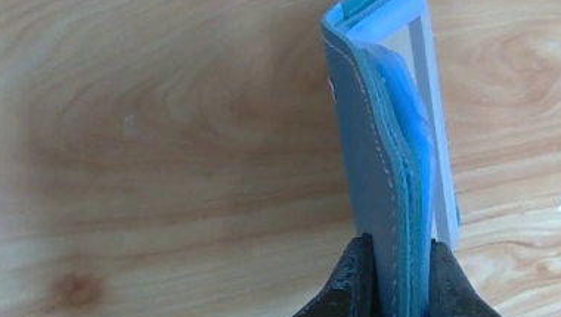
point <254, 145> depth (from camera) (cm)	22.2
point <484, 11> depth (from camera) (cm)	25.7
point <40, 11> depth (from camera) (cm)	20.0
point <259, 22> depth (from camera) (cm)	22.3
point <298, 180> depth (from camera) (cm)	22.7
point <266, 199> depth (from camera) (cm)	22.3
